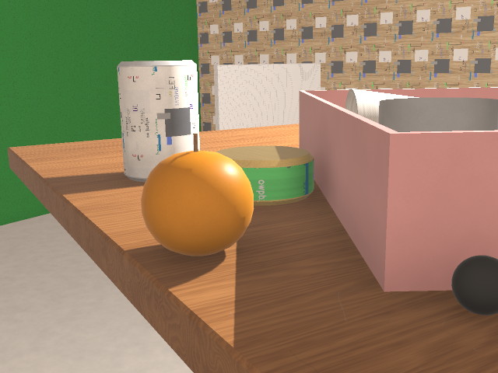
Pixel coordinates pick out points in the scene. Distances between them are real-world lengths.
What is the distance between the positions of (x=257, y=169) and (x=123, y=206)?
10.9cm

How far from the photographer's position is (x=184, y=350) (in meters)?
0.256

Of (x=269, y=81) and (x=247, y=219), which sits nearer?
(x=247, y=219)

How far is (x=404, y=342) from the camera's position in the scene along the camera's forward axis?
216mm

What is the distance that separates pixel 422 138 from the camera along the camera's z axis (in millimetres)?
249

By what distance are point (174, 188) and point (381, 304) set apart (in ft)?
0.386

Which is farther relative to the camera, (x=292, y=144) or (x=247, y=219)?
(x=292, y=144)

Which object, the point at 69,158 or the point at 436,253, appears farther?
the point at 69,158

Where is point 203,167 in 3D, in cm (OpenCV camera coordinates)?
(-2.4, -1.0, 29.5)

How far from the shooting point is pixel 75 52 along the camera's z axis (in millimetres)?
4067

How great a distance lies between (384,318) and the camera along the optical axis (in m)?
0.236

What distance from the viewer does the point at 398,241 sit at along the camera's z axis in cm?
25.9

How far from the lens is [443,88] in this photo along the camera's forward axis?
2.085 feet

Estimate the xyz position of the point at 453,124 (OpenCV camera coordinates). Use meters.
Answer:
(0.147, -0.045, 0.403)

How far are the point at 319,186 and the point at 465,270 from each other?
0.837 feet

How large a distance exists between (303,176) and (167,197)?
16.6cm

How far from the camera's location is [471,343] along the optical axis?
21.5 centimetres

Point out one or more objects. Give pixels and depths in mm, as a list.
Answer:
- ball (477, 284): 227 mm
